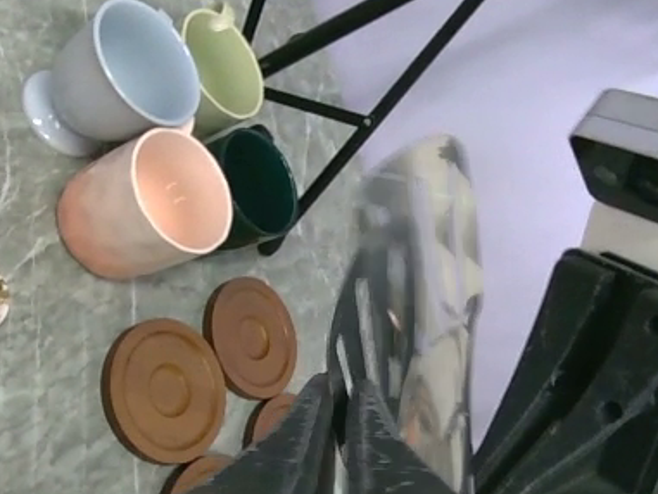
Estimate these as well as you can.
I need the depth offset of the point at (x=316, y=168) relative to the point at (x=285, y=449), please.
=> 0.684 meters
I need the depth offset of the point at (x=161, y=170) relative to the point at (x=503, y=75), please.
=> -0.316 meters
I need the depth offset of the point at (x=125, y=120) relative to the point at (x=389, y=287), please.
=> 0.293 meters
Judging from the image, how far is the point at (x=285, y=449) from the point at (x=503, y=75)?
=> 0.778 meters
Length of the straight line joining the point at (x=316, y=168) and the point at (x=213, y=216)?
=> 0.304 meters
